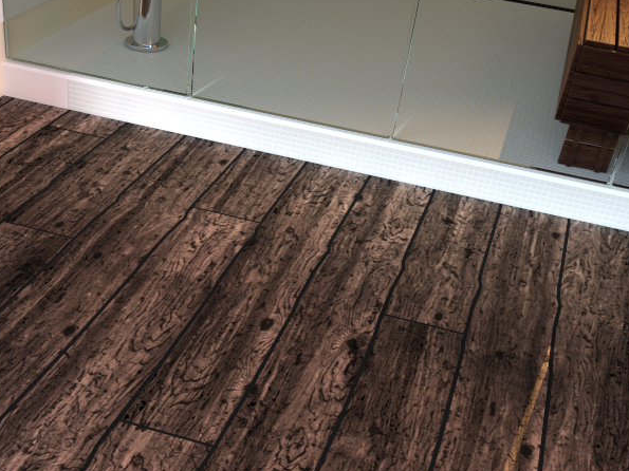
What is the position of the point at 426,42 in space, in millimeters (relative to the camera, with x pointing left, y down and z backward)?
(-330, -568, -2747)

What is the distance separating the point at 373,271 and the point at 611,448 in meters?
0.78

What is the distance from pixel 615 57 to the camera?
2.62 metres

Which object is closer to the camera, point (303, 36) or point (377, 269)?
point (377, 269)

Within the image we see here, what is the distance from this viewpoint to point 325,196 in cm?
285

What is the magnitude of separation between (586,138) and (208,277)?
120 cm

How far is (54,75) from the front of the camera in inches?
124

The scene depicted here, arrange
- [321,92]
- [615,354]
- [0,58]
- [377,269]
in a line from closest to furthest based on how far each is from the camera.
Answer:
[615,354] → [377,269] → [321,92] → [0,58]

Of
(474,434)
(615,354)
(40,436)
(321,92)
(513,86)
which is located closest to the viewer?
(40,436)

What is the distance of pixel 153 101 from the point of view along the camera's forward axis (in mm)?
3086

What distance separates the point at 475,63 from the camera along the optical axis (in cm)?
274

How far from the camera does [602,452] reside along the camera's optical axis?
6.61 feet

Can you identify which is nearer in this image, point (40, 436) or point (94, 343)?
point (40, 436)

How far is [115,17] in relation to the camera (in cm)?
299

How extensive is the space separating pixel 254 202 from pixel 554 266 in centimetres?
89

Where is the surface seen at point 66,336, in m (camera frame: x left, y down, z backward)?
(0.57, 0.23, -2.15)

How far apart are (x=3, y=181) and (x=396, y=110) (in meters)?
1.19

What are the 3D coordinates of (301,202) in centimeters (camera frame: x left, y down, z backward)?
(4, -10, -281)

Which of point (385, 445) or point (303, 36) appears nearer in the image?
point (385, 445)

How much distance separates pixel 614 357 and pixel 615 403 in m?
0.18

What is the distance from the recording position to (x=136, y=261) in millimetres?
2440

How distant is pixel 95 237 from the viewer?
2520 millimetres

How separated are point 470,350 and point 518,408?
0.21 meters
